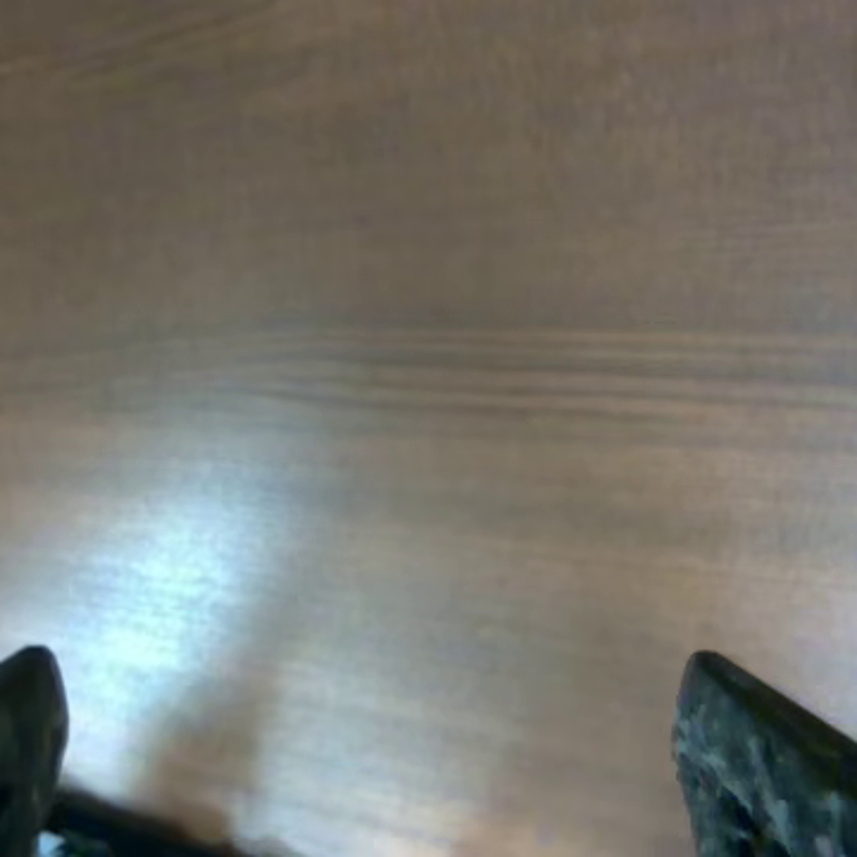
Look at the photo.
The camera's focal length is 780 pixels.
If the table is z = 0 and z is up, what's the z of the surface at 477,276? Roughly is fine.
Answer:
about 0.00 metres
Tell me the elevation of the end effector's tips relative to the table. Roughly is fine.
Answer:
about 0.25 metres
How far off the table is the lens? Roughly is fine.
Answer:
about 0.32 metres
